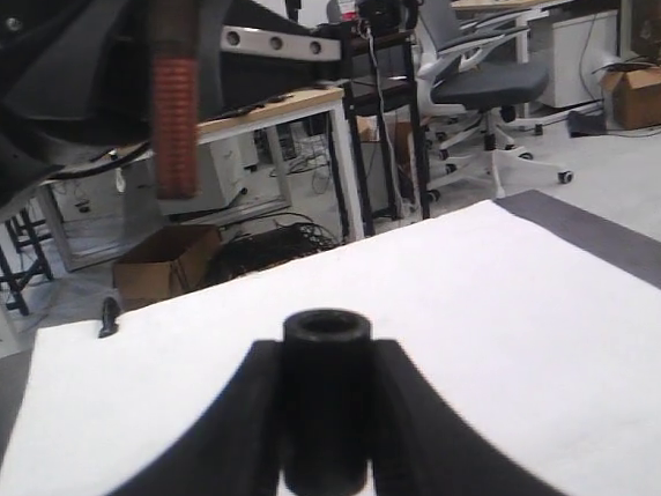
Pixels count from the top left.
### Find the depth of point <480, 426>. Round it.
~42 cm

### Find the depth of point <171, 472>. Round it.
~7 cm

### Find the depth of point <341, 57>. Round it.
~22 cm

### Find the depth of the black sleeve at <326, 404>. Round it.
~11 cm

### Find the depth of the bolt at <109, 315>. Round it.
~67 cm

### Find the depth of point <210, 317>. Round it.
~64 cm

